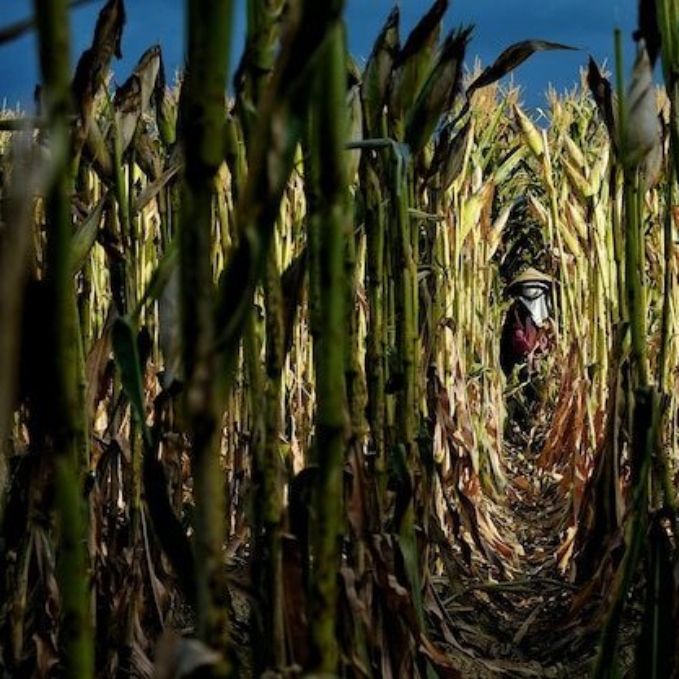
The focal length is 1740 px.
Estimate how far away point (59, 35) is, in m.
3.00
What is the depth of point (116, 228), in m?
4.78
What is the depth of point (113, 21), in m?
4.35
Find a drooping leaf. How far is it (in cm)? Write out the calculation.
Position in the image: (131, 370)
Endpoints: (119, 316), (147, 445)
Size in the image = sqrt((147 - 119)^2 + (445 - 316)^2) = 132 px
True size: about 28.0 cm
Distance = focal length * true size / size in the image = 1740 * 28.0 / 132 = 369.1 cm
